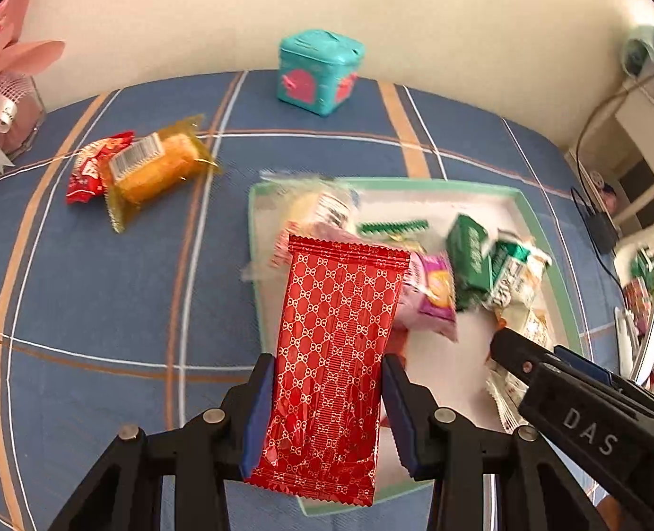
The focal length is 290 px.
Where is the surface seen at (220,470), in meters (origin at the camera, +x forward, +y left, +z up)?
(0.058, 0.028, -0.053)

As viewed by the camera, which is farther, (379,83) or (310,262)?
(379,83)

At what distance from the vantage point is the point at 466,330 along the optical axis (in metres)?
0.217

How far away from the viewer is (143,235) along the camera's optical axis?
20.8 centimetres

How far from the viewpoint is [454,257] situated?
218 mm

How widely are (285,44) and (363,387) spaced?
1.034ft

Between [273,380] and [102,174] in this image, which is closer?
[273,380]

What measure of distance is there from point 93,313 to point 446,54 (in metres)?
0.553

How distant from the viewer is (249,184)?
0.792ft

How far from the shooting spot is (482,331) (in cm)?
21.9

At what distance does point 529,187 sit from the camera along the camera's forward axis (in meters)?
0.324

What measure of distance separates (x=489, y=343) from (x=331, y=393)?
17.6 cm

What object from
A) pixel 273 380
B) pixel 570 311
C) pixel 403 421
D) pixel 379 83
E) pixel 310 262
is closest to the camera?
pixel 403 421

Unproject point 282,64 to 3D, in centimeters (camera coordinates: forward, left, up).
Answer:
(26.0, 4.8, 22.1)

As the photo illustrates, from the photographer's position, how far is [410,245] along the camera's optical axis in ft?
0.693

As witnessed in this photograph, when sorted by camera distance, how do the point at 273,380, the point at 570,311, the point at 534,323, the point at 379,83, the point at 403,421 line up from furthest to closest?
1. the point at 379,83
2. the point at 570,311
3. the point at 534,323
4. the point at 273,380
5. the point at 403,421

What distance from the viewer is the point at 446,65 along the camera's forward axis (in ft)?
1.179

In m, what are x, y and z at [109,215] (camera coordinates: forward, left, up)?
(0.209, 0.199, 0.050)

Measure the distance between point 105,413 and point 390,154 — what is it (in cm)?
34.6

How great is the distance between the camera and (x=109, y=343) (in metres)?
0.167

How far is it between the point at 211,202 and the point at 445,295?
0.643 ft

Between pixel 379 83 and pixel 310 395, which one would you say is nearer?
pixel 310 395

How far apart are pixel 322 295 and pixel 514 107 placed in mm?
560
